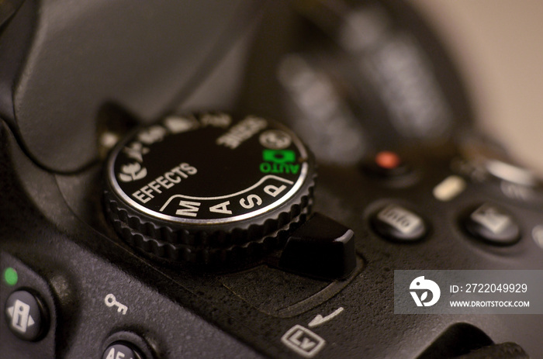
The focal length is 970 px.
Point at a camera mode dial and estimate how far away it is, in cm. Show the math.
Location: (209, 188)
Edge pixels: (106, 194), (313, 180)
Size in the image = √((313 - 106)² + (194 - 180)²) = 207 px
Physical size ≈ 2.2 cm
Distance = focal length · physical size / size in the image = 970 · 2.2 / 207 = 10.3 cm
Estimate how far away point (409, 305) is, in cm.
10.2
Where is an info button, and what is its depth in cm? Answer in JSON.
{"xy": [399, 224], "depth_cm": 11.0}
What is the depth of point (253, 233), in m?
0.101
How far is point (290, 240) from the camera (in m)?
0.102
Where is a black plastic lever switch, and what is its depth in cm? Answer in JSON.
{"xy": [320, 250], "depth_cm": 10.1}
